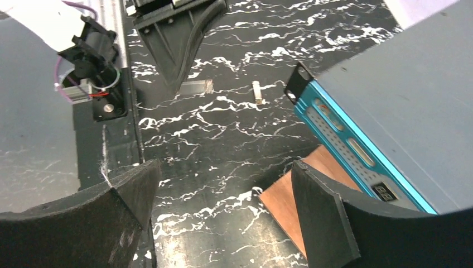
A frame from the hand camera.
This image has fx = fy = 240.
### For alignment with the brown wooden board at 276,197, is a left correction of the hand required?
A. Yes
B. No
B.

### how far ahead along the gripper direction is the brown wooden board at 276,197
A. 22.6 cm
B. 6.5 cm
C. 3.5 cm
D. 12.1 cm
D.

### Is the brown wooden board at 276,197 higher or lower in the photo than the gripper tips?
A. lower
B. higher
A.

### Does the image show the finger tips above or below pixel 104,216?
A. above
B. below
A.

